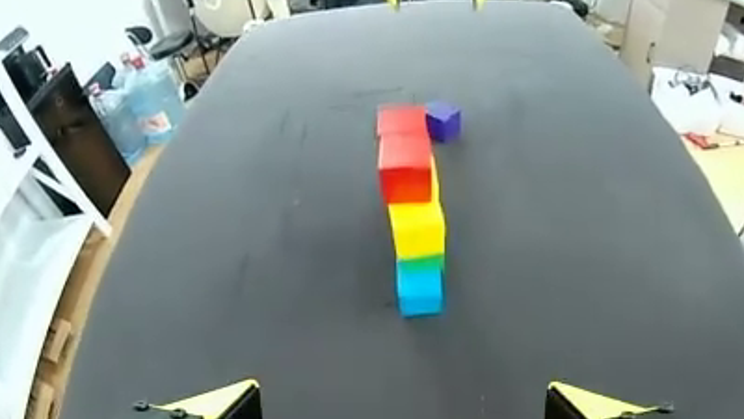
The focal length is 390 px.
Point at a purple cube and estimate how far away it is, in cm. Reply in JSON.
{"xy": [443, 116], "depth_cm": 38.6}
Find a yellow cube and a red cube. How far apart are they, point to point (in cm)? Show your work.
Yellow cube: at (417, 222), depth: about 22.7 cm
Red cube: at (406, 153), depth: about 21.9 cm
Gap across the image: about 3.9 cm
Depth gap = 22.7 - 21.9 = 0.8 cm
Straight-line distance = sqrt(gap across the image^2 + depth gap^2) = sqrt(3.9^2 + 0.8^2) = 4.0 cm
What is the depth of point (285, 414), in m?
0.248
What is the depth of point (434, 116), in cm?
38.6
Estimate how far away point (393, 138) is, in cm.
22.8
